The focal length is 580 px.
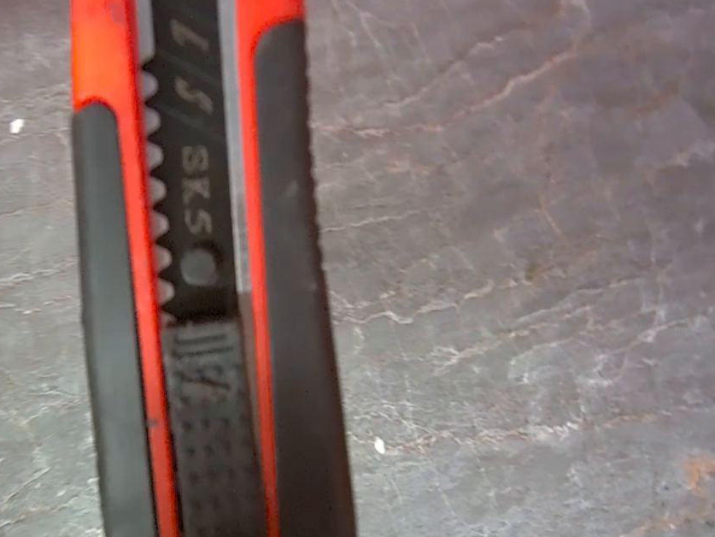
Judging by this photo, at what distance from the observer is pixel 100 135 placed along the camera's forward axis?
2.67 inches

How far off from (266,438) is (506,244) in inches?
8.93

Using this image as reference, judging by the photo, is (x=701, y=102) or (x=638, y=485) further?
(x=701, y=102)

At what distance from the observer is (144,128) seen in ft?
0.233

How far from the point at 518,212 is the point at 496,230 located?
0.012 metres

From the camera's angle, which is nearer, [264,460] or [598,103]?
[264,460]

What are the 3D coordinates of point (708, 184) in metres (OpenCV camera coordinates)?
(0.144, -0.031, 0.297)

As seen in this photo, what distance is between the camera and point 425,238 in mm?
281

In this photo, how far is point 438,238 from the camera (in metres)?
0.282

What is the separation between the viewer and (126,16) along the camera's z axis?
6.9 centimetres

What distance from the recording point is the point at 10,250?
0.260 metres

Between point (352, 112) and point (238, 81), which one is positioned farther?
point (352, 112)

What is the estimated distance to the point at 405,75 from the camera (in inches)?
11.61

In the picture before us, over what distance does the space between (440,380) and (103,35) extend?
22.4 cm

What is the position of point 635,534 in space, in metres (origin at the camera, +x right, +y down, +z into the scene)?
(0.111, 0.104, 0.266)

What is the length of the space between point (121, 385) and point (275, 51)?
44 mm

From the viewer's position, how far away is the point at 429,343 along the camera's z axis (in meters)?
0.272

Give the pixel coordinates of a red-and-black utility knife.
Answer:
(201, 364)
